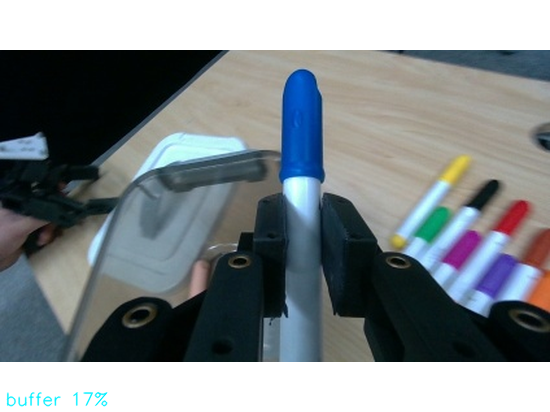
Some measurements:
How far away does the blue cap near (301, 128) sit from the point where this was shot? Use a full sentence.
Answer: Relative to the camera, the blue cap near (301, 128) sits at a depth of 0.114 m.
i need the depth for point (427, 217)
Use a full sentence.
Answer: Point (427, 217) sits 0.288 m from the camera.
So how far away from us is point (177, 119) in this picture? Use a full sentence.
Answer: The depth of point (177, 119) is 0.502 m.
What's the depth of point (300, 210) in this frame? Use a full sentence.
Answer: The distance between the lens and point (300, 210) is 0.102 m.
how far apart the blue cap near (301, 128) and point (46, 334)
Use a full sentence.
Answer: The estimated distance from point (46, 334) to the blue cap near (301, 128) is 1.426 m.
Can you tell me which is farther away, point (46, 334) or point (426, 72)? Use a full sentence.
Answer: Given point (46, 334) and point (426, 72), the farther one from the lens is point (46, 334).
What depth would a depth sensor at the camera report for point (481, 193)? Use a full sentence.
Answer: The depth at point (481, 193) is 0.284 m.
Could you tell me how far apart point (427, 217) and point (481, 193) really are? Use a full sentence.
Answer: Measured in 3D, the distance from point (427, 217) to point (481, 193) is 0.059 m.
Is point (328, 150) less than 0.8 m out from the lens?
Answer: yes
